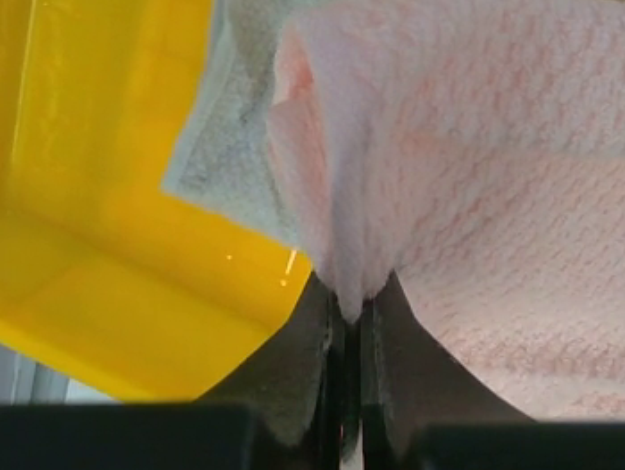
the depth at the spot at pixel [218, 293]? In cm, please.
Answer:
~33.0 cm
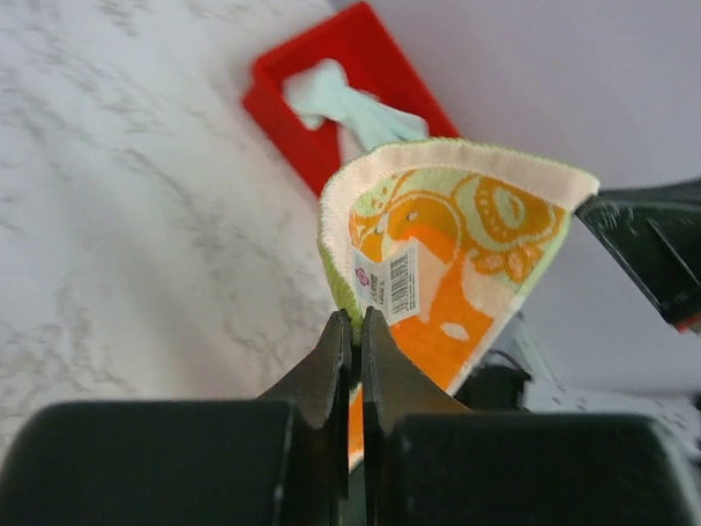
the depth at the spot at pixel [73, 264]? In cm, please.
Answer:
~42.9 cm
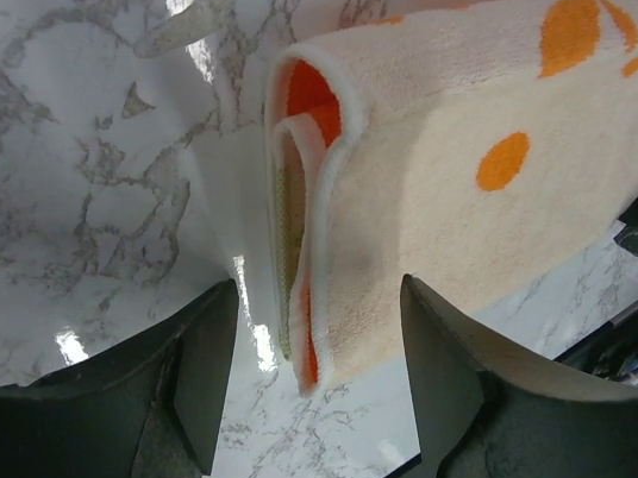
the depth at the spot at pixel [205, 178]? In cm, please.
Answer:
~12.7 cm
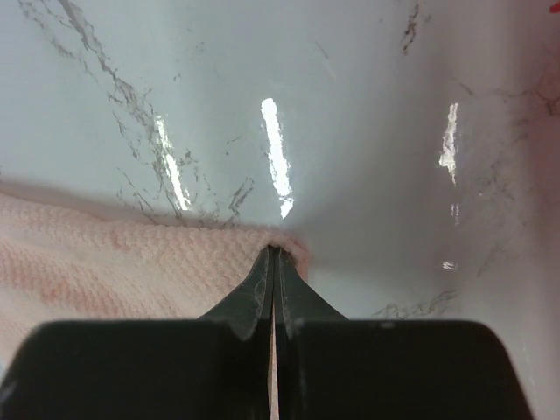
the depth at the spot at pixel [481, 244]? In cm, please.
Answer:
~12.2 cm
